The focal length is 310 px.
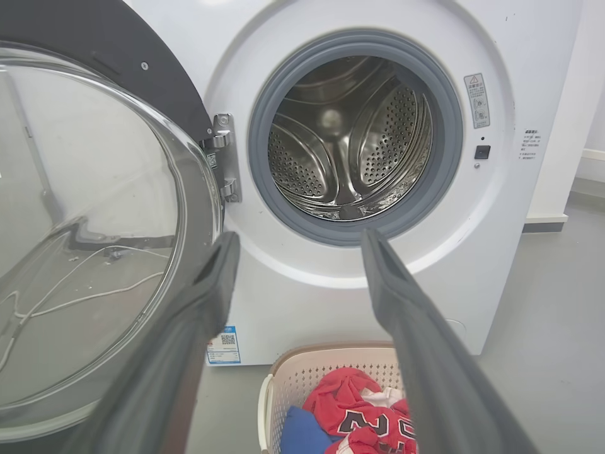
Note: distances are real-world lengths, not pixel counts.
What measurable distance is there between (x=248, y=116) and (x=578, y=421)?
2.686ft

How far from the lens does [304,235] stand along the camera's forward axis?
0.553 metres

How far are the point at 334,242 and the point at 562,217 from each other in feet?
3.796

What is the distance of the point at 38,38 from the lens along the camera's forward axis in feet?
0.773

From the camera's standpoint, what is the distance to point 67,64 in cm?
25.3

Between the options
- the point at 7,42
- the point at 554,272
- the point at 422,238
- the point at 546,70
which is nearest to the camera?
the point at 7,42

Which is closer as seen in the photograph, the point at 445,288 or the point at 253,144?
the point at 253,144

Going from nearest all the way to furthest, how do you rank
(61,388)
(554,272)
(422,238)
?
(61,388) < (422,238) < (554,272)

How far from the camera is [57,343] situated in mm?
299

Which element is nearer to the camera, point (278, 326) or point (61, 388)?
point (61, 388)

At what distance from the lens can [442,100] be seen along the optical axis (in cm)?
45.0

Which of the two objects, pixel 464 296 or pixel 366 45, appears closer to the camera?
pixel 366 45

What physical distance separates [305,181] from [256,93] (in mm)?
453

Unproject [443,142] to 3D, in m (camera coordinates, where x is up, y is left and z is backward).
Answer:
(0.136, -0.224, -0.484)

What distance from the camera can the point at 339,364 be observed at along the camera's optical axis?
58.0cm

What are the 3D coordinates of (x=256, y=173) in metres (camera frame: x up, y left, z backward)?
(0.087, 0.075, -0.502)

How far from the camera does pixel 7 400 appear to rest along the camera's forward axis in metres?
0.253

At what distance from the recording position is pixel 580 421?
1.818 feet

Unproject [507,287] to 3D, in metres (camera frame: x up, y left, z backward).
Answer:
(-0.183, -0.612, -0.904)

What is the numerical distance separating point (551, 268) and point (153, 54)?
1.228 metres

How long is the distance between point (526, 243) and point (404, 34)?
1041 millimetres

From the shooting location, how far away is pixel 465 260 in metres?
0.557

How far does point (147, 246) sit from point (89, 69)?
0.185 metres
